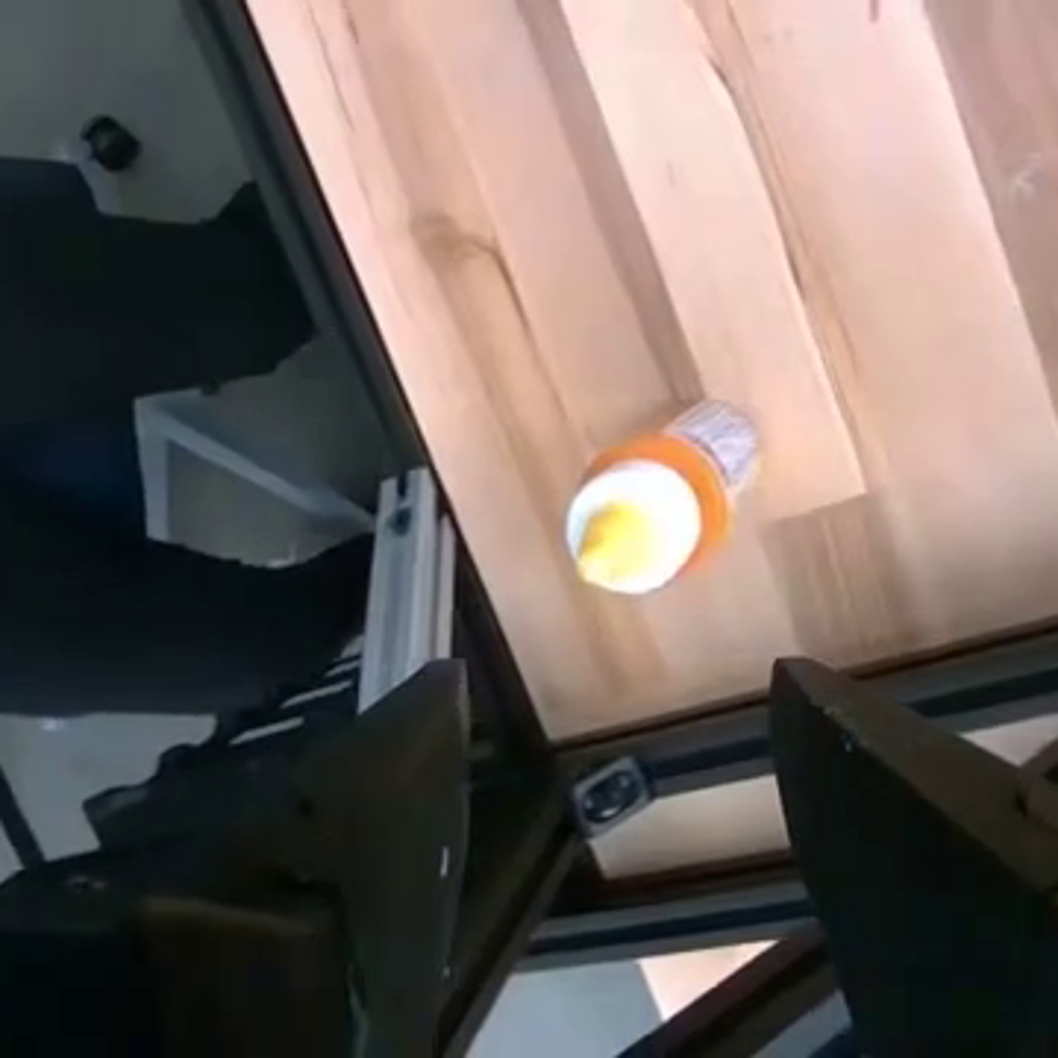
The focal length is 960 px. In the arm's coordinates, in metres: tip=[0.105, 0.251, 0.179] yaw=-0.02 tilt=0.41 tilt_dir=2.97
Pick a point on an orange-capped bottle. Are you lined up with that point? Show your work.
Orange-capped bottle: pixel (650, 515)
Going straight down, the gripper lands at: (838, 421)
Offset right in the picture ~ -0.026 m
Offset up in the picture ~ -0.006 m
Picture right, in the arm's axes = (cos(yaw), sin(yaw)) = (cos(-0.02), sin(-0.02)) = (1.000, -0.020)
Picture up, in the arm's axes = (-sin(yaw), cos(yaw)) = (0.020, 1.000)
Move = offset right * picture right + offset up * picture up = -0.026 * (1.000, -0.020) + (-0.006) * (0.020, 1.000) = (-0.026, -0.005) m
Goal = tip + move = (0.105, 0.251) + (-0.026, -0.005) = (0.079, 0.246) m
Length of the move = sqrt((-0.026)**2 + (-0.005)**2) = 0.026 m
Lined up (within 0.02 m)? 0.026 >= 0.02, so no
